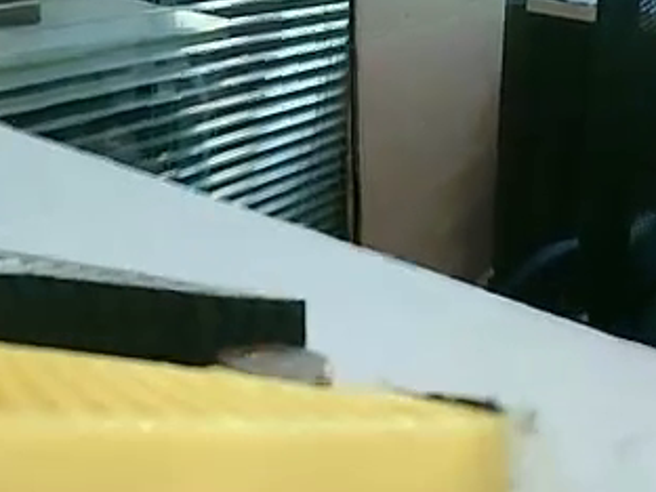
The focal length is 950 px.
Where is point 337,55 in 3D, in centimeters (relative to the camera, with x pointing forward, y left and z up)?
(114.3, -1.1, 22.3)

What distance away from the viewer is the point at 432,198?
4.305 ft

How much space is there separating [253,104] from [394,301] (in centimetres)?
62.5

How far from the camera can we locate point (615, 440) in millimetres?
390

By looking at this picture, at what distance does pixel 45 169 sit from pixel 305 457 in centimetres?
58.1

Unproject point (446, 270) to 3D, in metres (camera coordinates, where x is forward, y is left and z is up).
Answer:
(1.394, -0.174, -0.036)

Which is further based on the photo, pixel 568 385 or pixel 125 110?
pixel 125 110

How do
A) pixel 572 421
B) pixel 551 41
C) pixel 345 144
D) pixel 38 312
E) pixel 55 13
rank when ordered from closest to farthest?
pixel 38 312
pixel 572 421
pixel 55 13
pixel 345 144
pixel 551 41

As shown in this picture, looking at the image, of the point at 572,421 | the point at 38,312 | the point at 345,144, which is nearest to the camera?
the point at 38,312

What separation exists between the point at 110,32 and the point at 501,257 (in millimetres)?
826

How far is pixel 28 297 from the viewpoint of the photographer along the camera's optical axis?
0.112 meters

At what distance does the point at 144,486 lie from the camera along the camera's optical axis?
74mm

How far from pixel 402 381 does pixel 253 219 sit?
0.652ft

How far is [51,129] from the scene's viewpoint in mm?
890

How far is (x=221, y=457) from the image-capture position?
79mm

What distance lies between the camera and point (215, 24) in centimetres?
102.2

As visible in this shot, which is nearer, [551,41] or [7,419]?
[7,419]

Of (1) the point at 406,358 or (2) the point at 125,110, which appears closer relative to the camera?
(1) the point at 406,358

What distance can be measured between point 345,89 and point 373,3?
112 mm

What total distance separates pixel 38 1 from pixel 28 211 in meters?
0.389

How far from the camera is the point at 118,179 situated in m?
0.628

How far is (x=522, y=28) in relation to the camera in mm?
1450

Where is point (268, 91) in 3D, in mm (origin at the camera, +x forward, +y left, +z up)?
(1091, 68, 174)
